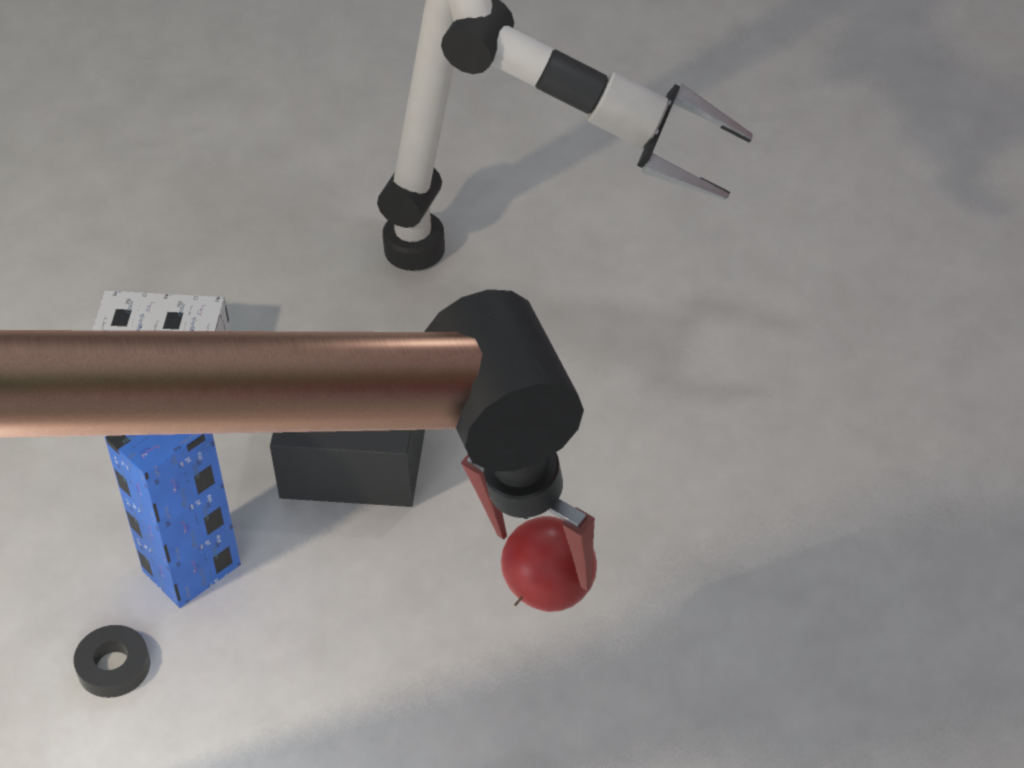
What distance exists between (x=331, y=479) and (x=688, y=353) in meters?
0.41

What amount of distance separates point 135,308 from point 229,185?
282 millimetres

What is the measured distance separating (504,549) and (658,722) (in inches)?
9.44

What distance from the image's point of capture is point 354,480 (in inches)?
76.65

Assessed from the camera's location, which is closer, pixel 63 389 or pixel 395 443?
pixel 63 389

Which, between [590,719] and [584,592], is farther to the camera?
[590,719]

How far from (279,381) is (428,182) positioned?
2.569 ft

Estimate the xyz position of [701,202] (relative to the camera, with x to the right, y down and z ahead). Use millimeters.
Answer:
(216, -207, 2248)

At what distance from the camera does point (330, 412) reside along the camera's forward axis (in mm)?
1384

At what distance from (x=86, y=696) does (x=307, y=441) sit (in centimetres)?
31.8

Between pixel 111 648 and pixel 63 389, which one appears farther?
pixel 111 648

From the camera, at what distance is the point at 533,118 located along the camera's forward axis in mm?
2349

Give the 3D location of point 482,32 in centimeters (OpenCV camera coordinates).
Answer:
(-2.8, -33.0, 185.1)

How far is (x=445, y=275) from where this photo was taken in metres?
2.18

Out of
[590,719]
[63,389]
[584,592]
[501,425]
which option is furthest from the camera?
[590,719]

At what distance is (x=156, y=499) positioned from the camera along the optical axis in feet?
5.82

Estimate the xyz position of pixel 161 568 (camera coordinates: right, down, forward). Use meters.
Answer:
(-0.332, 0.175, 1.868)

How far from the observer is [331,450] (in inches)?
75.37

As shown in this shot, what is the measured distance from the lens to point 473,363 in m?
1.43

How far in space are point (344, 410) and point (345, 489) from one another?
58.0cm

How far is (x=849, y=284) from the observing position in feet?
7.08

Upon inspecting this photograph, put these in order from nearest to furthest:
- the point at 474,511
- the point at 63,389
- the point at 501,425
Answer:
the point at 63,389
the point at 501,425
the point at 474,511

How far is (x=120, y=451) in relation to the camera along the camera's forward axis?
1.76m
